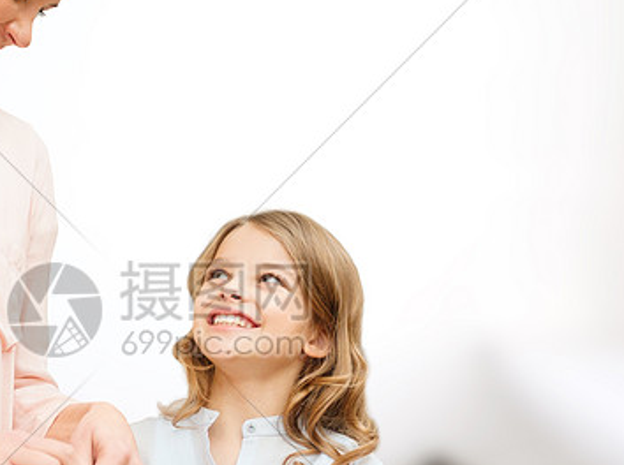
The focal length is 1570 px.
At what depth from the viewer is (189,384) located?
168 centimetres

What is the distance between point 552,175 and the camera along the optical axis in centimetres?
234

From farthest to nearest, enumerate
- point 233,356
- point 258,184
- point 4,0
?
point 258,184, point 233,356, point 4,0

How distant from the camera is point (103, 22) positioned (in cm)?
212

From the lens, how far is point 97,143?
2.08m

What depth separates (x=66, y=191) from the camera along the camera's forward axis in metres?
2.06

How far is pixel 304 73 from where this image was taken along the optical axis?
7.30 ft

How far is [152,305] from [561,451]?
0.89 m

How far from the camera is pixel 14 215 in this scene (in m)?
1.30

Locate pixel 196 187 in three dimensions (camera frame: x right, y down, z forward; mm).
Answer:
(-154, -60, 2088)

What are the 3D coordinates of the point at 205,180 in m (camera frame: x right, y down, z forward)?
(-0.14, -0.07, 2.10)

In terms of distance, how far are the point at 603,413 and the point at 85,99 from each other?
35.5 inches

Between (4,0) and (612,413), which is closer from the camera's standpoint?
(4,0)

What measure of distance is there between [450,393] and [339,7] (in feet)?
1.88

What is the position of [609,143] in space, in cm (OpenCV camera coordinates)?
(44, -13, 238)

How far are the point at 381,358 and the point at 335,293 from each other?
57cm

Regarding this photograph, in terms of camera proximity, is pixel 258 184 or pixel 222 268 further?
pixel 258 184

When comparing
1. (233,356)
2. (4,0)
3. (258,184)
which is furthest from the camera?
(258,184)

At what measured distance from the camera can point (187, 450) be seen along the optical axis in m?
1.61

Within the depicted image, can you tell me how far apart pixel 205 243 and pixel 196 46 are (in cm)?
34

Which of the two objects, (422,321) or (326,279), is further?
(422,321)

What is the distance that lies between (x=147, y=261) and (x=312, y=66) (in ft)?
1.70

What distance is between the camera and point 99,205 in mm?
2057
